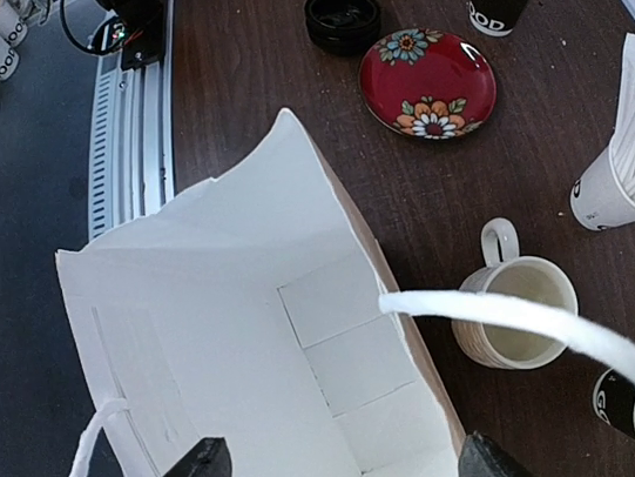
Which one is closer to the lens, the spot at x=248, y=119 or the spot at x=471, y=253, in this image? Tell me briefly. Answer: Going with the spot at x=471, y=253.
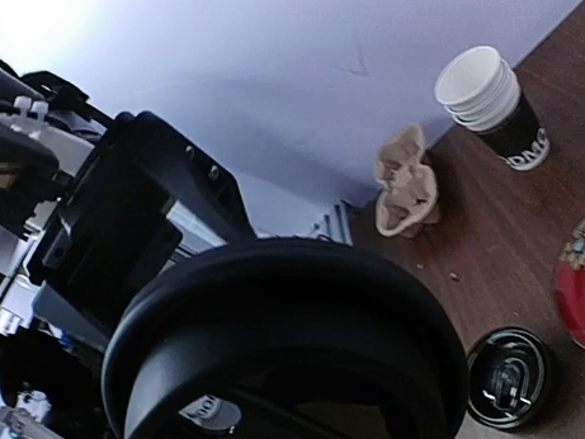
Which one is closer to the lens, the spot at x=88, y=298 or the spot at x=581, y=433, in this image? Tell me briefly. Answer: Going with the spot at x=88, y=298.
